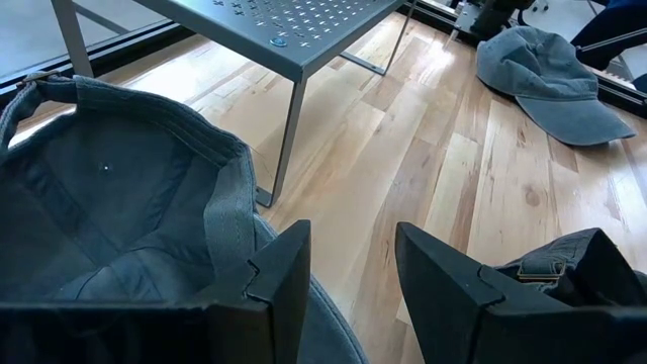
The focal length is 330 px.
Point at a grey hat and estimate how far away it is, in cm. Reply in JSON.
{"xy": [529, 66], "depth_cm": 54.3}
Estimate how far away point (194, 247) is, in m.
0.228
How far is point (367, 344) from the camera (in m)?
0.234
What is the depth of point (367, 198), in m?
0.326
